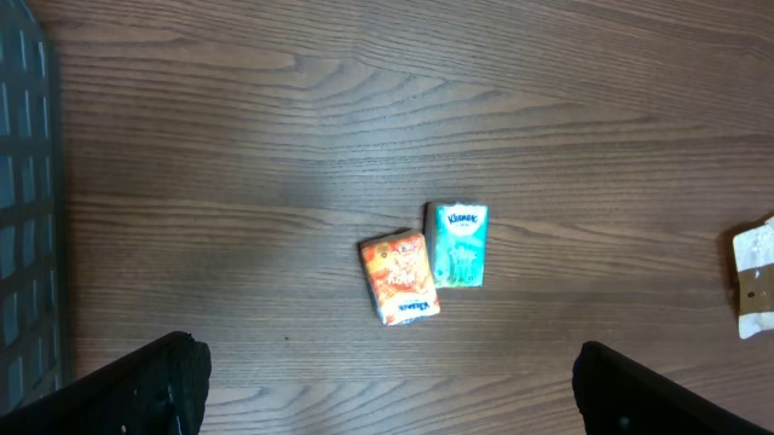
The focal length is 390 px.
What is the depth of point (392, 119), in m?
0.34
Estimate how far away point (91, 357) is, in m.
0.31
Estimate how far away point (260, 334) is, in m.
0.34
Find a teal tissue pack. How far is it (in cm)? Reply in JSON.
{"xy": [457, 221], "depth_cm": 33.6}
